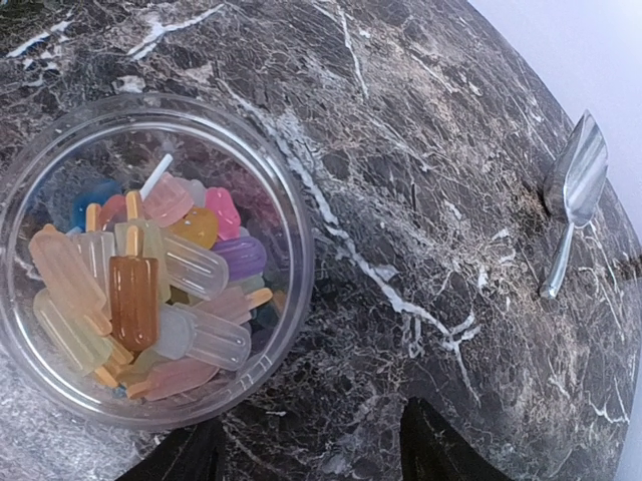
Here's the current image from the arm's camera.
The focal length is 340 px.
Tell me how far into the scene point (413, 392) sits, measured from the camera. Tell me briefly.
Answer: From the lens, point (413, 392) is about 0.158 m away.
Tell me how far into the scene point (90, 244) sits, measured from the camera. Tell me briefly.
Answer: From the lens, point (90, 244) is about 0.084 m away.
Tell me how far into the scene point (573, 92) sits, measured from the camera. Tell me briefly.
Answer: From the lens, point (573, 92) is about 0.340 m away.
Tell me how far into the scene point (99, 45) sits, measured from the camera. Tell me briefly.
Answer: From the lens, point (99, 45) is about 0.135 m away.
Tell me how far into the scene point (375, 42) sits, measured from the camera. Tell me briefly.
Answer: From the lens, point (375, 42) is about 0.213 m away.
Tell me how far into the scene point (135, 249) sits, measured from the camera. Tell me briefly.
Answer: From the lens, point (135, 249) is about 0.086 m away.
